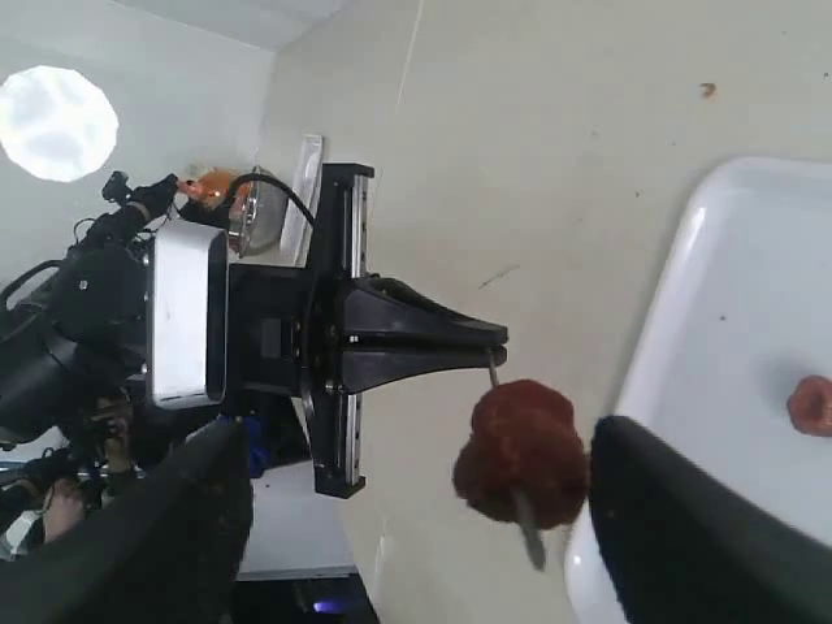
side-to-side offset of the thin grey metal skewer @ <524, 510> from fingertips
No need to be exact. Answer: right 2 centimeters
